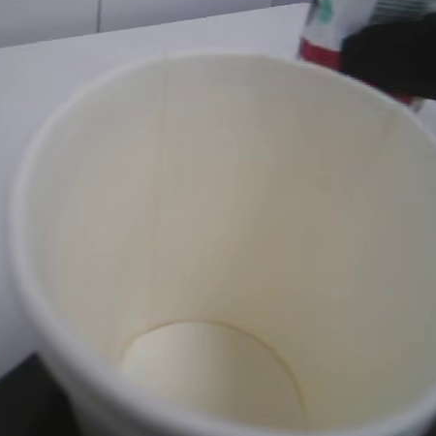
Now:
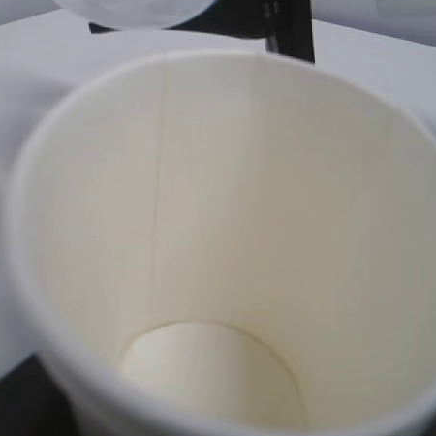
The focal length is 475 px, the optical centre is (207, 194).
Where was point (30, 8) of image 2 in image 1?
[203, 9]
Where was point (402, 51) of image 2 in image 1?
out of view
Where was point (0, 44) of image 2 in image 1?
[181, 37]
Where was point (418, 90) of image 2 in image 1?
out of view
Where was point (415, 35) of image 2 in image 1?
out of view
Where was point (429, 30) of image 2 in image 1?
out of view
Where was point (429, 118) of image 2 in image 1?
out of view
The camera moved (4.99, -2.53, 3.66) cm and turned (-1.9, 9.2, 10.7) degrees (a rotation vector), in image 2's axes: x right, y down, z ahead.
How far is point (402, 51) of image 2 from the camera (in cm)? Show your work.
Match in image 1: out of view, so can't triangulate
Depth by eye ~ 52.6 cm
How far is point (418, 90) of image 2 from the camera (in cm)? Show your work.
Match in image 1: out of view, so can't triangulate
Depth by eye ~ 42.5 cm
